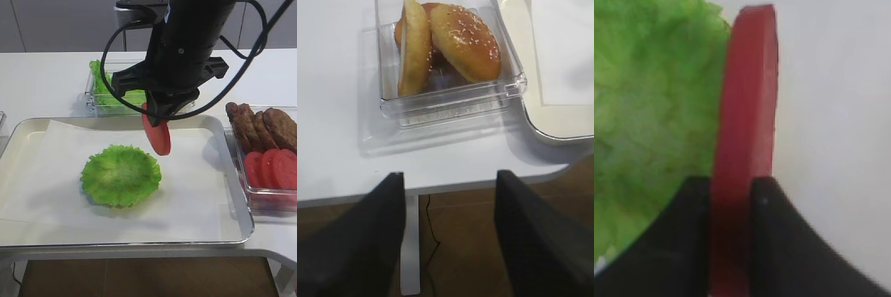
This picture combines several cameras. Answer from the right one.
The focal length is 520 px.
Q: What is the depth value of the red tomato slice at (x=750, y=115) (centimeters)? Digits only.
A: 10.6
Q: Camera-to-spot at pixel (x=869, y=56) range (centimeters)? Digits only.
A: 21.4
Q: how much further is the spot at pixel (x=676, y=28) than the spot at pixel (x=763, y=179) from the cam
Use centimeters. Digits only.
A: 8.3
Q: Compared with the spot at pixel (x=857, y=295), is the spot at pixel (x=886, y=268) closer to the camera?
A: No.
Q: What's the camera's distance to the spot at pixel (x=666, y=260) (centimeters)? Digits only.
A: 8.1
